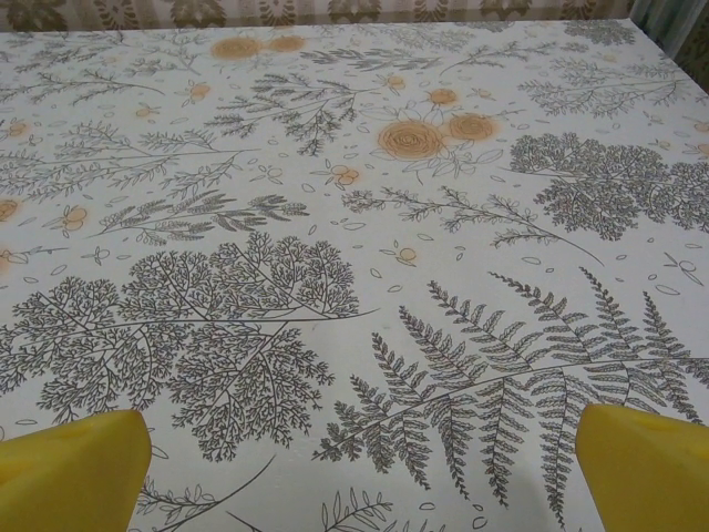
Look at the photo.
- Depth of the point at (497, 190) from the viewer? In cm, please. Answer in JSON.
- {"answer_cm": 23.6}
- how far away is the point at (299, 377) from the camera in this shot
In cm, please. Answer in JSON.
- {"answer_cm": 16.9}
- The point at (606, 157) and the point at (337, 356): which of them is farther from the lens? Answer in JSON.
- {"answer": "point at (606, 157)"}
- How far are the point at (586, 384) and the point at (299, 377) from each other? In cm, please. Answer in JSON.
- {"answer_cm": 11.1}
